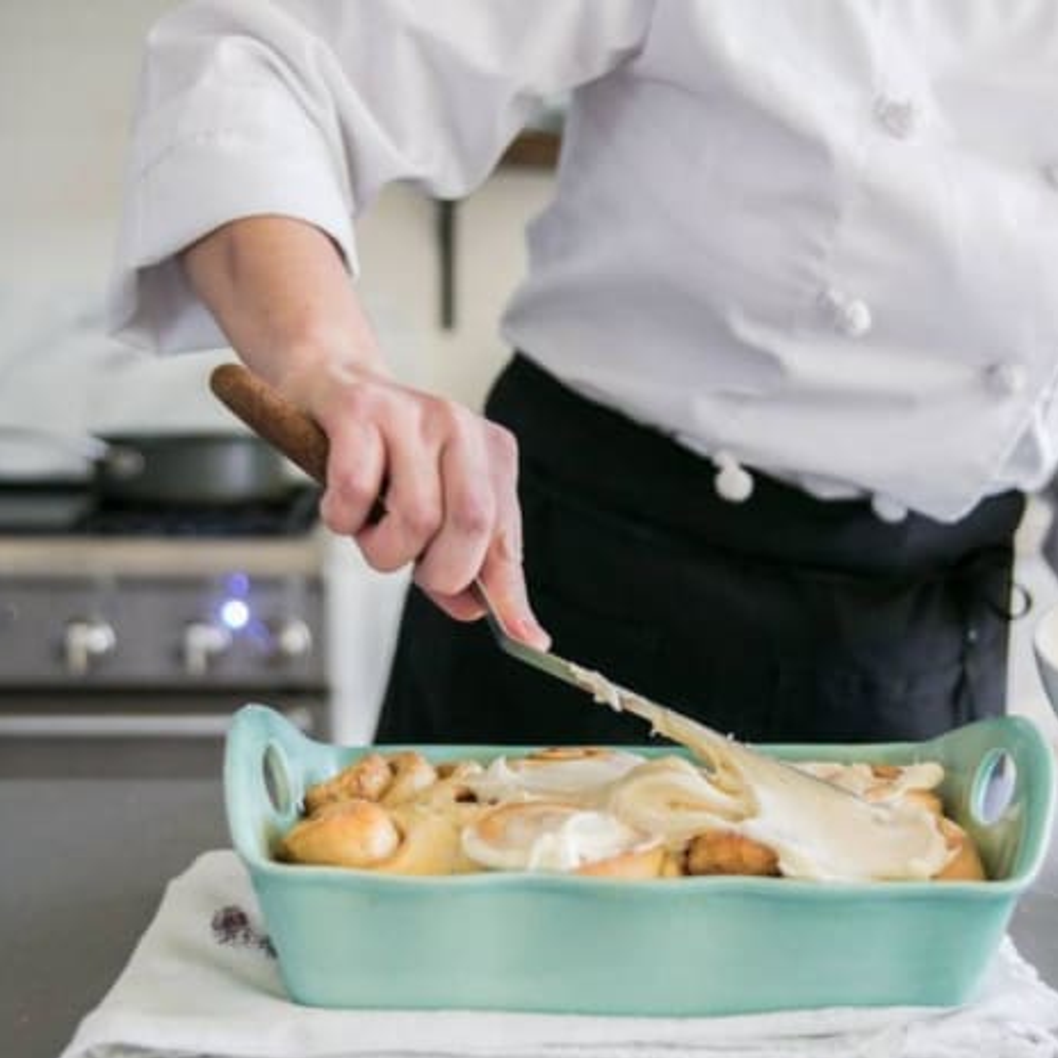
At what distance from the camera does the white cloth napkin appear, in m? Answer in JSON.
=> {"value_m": 0.973}
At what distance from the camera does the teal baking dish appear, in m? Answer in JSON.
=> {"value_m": 0.974}
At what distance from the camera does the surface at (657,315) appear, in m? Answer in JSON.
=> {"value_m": 1.405}
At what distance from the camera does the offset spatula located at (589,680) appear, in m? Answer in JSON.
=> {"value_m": 1.091}
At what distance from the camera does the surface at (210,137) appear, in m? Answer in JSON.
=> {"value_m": 1.154}
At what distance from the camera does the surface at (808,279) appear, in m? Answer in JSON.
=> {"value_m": 1.348}
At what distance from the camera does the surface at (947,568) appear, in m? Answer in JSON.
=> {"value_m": 1.518}
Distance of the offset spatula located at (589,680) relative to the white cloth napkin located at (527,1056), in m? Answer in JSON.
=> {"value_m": 0.192}
